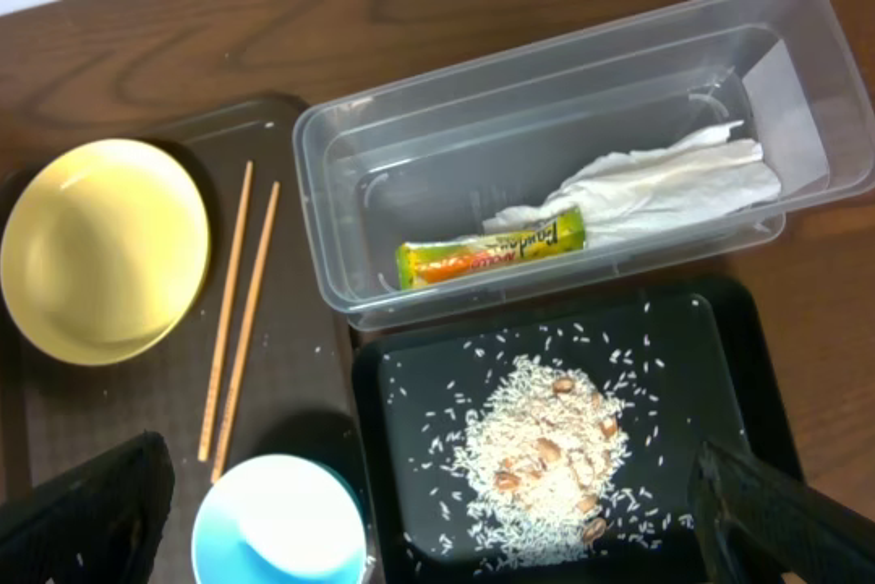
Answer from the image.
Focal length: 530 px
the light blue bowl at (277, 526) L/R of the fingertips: Left
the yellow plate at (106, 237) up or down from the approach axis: Down
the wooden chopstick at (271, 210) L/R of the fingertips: Left
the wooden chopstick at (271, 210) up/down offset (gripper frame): Down by 0.047 m
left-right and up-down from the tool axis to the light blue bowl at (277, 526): Left by 0.107 m; down by 0.244 m
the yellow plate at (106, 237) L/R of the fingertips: Left
